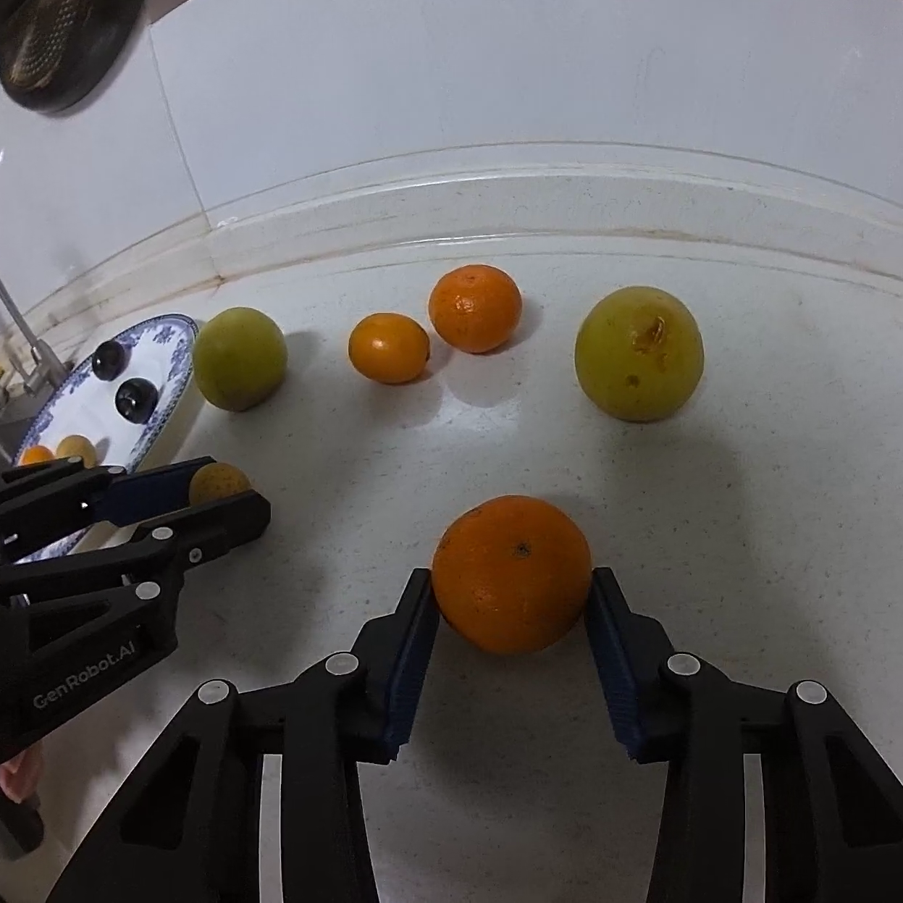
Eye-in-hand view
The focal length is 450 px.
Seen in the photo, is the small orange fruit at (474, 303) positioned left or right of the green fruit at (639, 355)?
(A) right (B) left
B
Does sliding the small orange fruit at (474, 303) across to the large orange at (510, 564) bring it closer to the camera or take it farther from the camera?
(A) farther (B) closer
B
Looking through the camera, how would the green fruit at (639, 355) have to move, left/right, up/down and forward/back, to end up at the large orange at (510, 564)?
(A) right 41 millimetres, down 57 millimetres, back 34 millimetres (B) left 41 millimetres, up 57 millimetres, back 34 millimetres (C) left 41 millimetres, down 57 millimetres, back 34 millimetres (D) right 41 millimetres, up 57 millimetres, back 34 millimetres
C
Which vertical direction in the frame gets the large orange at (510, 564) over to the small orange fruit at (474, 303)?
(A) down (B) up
B
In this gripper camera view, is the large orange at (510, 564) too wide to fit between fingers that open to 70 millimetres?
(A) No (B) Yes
A
